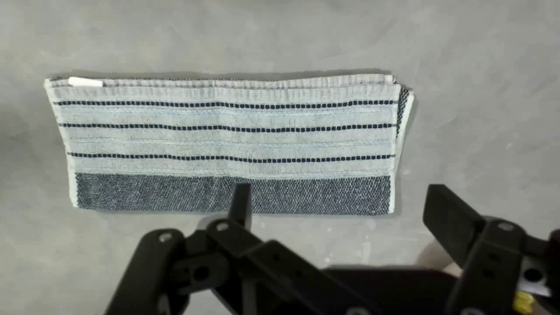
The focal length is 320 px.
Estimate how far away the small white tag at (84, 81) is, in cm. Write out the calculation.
True size: about 4.2 cm
Endpoints: (67, 81), (102, 82)
Size in the image = sqrt((102 - 67)^2 + (82 - 81)^2) = 35 px
Depth = focal length * true size / size in the image = 320 * 4.2 / 35 = 38.4 cm
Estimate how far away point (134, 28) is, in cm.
35.7
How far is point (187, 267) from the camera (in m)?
0.110
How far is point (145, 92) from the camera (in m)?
0.372
